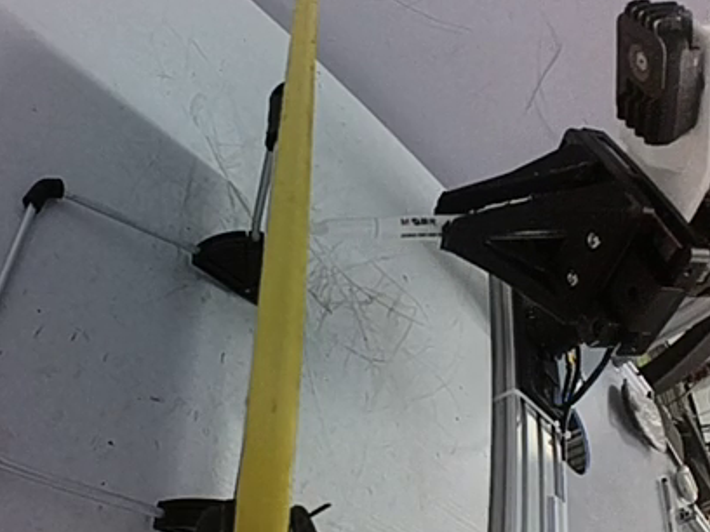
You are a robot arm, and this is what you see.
- Which is more close to camera, the point at (566, 26) or the point at (171, 273)? Tell me briefly.
- Going with the point at (171, 273).
- Where along the depth axis is the point at (251, 181), counting from the camera? No need to be exact. Tell me briefly.
- About 42 centimetres from the camera.
- Please verify whether the lens is less than 50 centimetres from the point at (674, 301).
- Yep
- Report the depth value at the point at (200, 249). No need to be exact. Tell me briefly.
- The depth is 34 centimetres.
